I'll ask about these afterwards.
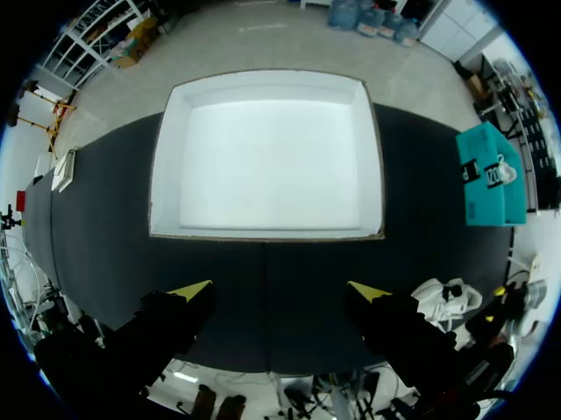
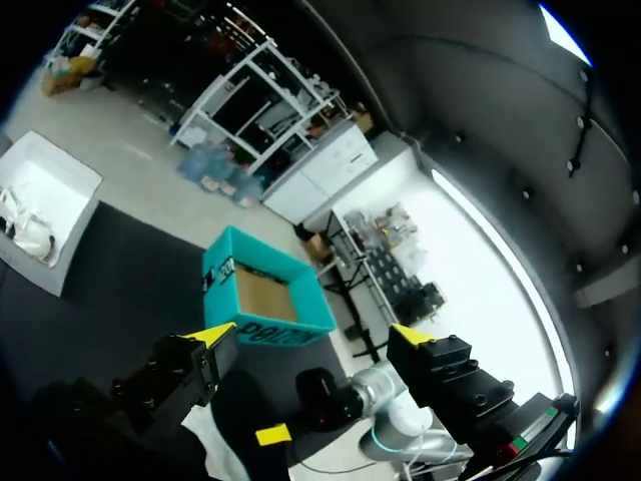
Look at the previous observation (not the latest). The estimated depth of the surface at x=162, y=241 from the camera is 13.9 inches.
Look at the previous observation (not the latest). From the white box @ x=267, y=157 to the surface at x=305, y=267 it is 9.0 inches.
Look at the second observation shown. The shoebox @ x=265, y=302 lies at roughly 28.5 inches from the camera.
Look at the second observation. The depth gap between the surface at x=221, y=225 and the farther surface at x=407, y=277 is 23.0 inches.
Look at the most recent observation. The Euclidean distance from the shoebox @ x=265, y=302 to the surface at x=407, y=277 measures 93.8 inches.
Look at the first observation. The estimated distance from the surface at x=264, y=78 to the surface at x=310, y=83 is 3.6 inches.
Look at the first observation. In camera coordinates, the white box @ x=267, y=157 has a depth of 13.9 inches.
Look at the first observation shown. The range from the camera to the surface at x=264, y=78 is 11.0 inches.
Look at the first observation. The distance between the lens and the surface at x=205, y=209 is 13.8 inches.
